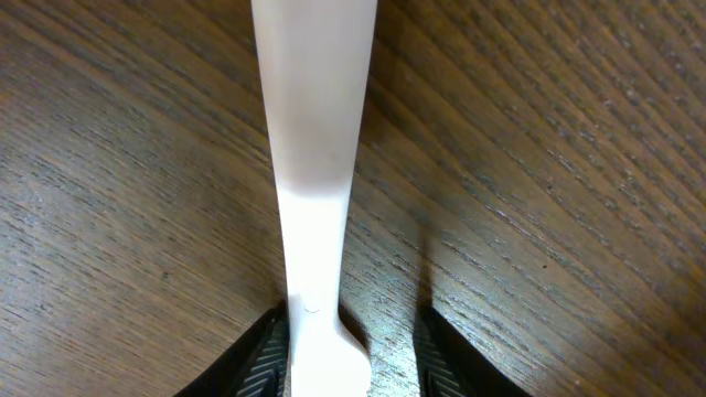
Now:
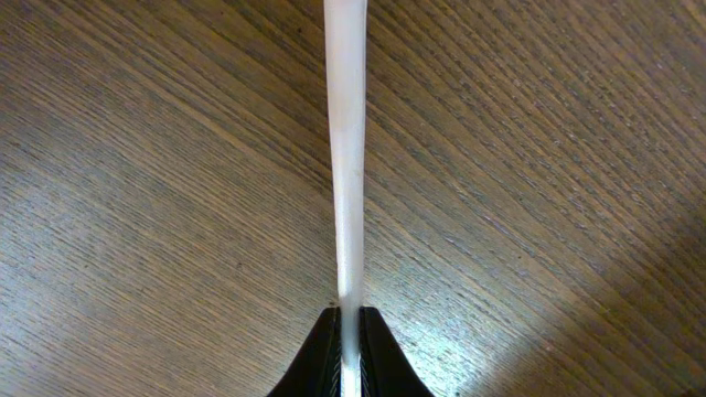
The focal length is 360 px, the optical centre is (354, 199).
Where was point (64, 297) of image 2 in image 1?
out of view
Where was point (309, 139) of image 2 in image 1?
[245, 101]
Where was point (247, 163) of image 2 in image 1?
[159, 136]
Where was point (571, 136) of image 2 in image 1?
[630, 93]
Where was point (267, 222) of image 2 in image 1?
[196, 218]
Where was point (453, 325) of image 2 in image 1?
hidden
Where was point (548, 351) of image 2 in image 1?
[578, 385]
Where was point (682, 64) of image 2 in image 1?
out of view
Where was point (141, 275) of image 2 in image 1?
[37, 287]
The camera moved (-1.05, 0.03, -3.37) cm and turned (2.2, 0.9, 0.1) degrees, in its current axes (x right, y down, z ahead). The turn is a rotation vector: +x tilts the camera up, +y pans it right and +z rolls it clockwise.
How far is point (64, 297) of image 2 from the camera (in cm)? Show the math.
In image 1: out of view, so can't triangulate
Depth by eye: about 13.0 cm
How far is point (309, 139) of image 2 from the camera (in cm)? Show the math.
In image 1: (245, 101)
Lens distortion: small
Corrected for the turn = (245, 101) rotated by (-2.2, -0.9, -0.1) degrees = (240, 115)
Disparity in x = 240 - 309 = -69 px
Pixels from centre = 240 - 354 = -114 px
Depth = (focal length * move right - pixels from centre * move ahead) / disparity = (360 * (-1.05) - (-114) * (-3.37)) / (-69) = (-378 - 384.18) / (-69) = -762.18 / (-69) = 11.0 cm
